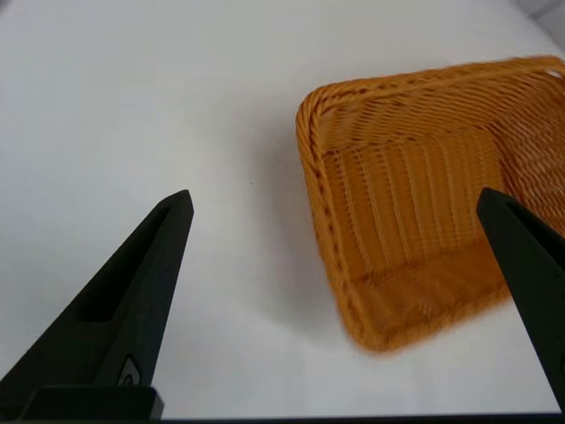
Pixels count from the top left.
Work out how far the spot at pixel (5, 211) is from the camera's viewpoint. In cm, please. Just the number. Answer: 27.6
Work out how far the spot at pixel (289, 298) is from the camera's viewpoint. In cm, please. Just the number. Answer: 33.0
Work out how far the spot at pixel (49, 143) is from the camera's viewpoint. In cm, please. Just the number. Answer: 28.5
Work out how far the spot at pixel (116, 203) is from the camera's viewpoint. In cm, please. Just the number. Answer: 29.6
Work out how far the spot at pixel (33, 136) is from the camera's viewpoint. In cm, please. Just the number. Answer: 28.3
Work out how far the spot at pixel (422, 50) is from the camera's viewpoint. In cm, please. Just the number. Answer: 38.4
